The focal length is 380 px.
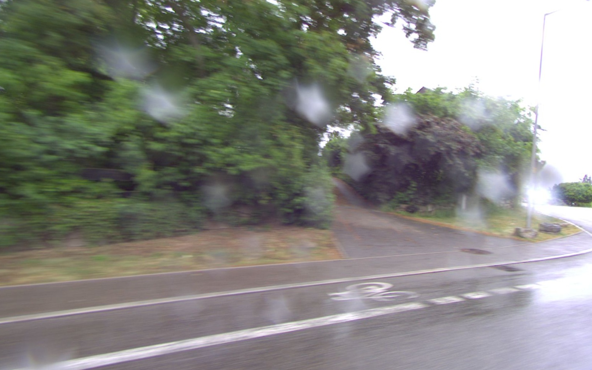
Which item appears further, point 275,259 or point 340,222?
point 340,222

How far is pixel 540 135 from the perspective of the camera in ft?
62.9

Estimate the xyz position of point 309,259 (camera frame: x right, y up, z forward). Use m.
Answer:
(0.27, -1.45, 7.57)

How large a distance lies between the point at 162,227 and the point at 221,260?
196cm

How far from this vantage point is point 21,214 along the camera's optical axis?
22.2 feet

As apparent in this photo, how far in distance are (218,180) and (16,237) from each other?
12.9ft

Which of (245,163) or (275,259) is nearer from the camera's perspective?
(275,259)

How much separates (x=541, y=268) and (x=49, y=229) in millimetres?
9616

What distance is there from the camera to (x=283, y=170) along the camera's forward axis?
876 cm

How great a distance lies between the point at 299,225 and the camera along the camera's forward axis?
32.9 feet

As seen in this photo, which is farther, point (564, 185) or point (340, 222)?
point (564, 185)

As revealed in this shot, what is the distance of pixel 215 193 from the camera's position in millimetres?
9194

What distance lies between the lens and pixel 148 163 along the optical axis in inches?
315

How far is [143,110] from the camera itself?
8418 millimetres

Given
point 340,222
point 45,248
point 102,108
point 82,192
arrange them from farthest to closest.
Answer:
1. point 340,222
2. point 102,108
3. point 82,192
4. point 45,248

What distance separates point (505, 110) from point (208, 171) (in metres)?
12.7

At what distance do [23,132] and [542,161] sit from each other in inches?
928

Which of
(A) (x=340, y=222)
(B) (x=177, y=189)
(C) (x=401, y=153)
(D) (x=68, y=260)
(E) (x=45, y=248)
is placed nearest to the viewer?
(D) (x=68, y=260)

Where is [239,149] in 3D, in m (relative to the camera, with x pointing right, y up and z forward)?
(-1.28, 0.77, 8.64)

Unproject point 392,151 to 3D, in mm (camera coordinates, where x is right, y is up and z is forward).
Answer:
(3548, 1175, 13799)

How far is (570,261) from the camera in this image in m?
8.50

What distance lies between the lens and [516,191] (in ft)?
76.8

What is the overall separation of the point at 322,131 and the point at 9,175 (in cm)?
1249
